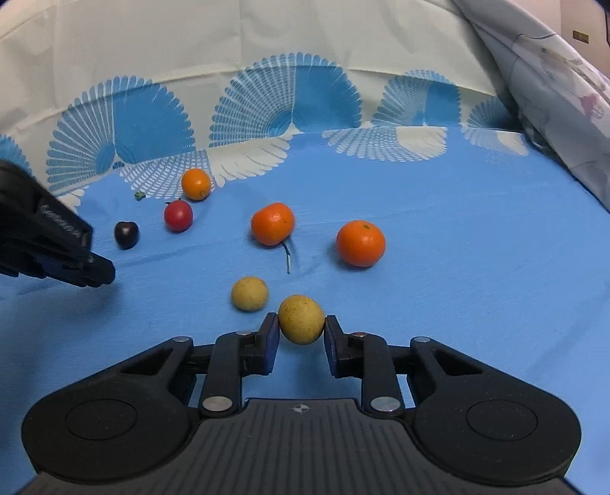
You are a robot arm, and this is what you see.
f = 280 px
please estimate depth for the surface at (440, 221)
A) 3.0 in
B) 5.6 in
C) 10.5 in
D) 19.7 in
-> C) 10.5 in
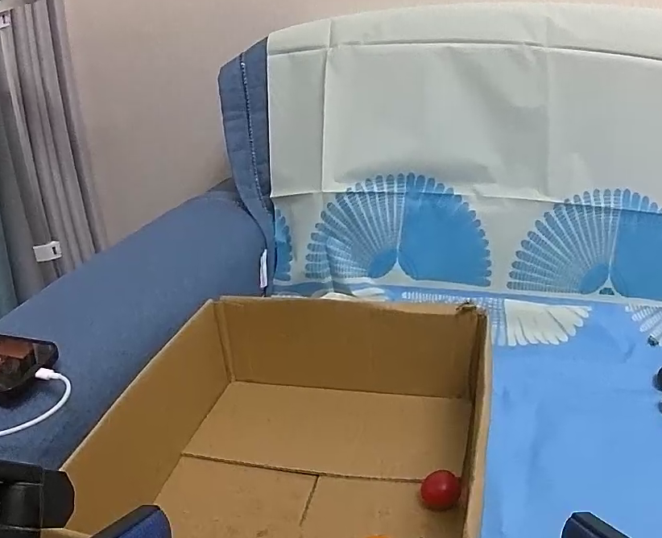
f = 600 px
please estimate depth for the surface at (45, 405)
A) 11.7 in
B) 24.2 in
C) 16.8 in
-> C) 16.8 in
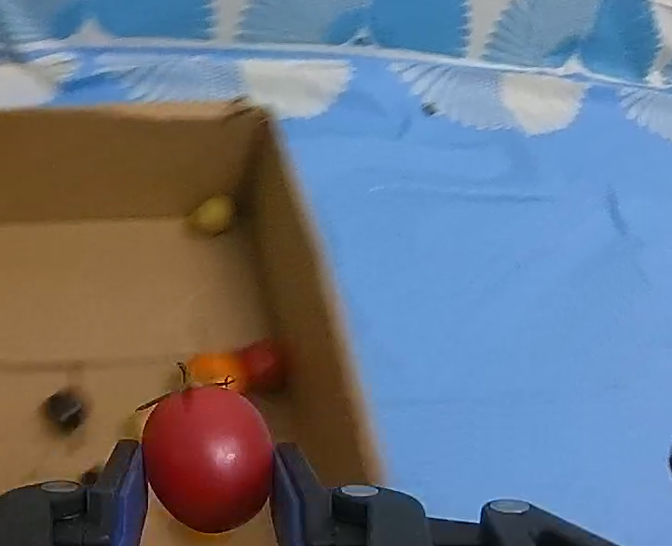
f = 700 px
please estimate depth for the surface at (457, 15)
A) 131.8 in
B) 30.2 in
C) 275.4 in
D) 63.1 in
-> B) 30.2 in
